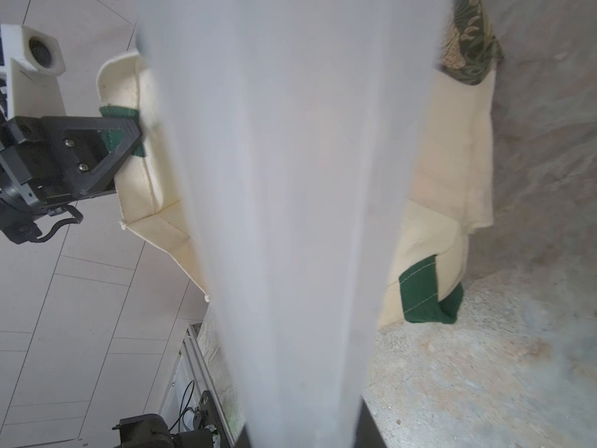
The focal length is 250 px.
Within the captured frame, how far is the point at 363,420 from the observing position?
64mm

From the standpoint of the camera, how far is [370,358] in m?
0.256

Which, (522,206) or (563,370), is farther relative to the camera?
(522,206)

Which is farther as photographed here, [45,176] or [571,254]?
[45,176]

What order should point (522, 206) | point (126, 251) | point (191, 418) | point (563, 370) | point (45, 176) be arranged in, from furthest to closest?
point (126, 251), point (191, 418), point (45, 176), point (522, 206), point (563, 370)

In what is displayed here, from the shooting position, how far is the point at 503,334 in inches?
7.02

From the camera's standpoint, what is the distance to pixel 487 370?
180 millimetres

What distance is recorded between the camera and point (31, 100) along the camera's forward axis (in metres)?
0.245

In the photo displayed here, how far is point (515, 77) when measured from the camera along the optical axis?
0.225 meters

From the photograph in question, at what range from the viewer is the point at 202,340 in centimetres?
61.5

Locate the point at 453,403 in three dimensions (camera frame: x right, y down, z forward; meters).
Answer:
(0.124, 0.134, 0.190)

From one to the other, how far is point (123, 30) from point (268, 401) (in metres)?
0.680

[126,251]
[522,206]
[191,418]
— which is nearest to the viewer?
[522,206]

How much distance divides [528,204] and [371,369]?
197 mm

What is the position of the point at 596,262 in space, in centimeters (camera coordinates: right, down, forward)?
(19.3, 2.3, 15.3)

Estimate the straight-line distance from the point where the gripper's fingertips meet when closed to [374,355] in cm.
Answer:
19.3

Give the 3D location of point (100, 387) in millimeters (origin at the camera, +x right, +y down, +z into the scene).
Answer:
(-490, 378, 627)

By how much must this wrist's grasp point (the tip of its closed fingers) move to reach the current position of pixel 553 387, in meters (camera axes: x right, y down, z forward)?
(0.161, 0.044, 0.058)

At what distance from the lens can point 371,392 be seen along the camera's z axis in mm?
245

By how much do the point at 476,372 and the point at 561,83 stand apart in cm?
22.5

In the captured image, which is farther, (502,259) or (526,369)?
(502,259)

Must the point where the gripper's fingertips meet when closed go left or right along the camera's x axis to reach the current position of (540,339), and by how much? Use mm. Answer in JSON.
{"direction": "right", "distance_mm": 162}

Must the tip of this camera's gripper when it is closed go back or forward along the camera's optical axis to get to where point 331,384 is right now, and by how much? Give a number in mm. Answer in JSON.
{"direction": "back", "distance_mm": 25}

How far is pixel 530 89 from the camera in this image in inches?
8.36

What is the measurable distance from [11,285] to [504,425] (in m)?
0.793

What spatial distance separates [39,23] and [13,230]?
403 millimetres

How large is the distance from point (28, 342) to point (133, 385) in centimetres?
24.5
